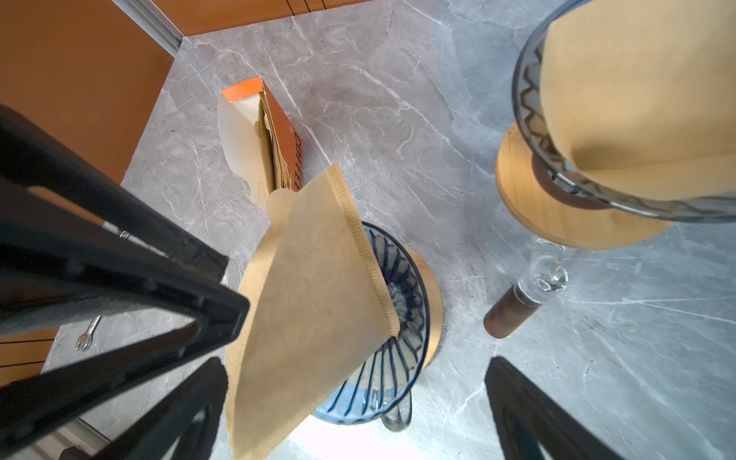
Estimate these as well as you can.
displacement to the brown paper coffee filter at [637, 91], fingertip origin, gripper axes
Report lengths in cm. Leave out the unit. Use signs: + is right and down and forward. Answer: [+14.8, -8.4, +8.6]
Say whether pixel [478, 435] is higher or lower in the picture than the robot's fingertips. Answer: lower
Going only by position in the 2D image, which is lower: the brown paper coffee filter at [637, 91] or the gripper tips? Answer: the gripper tips
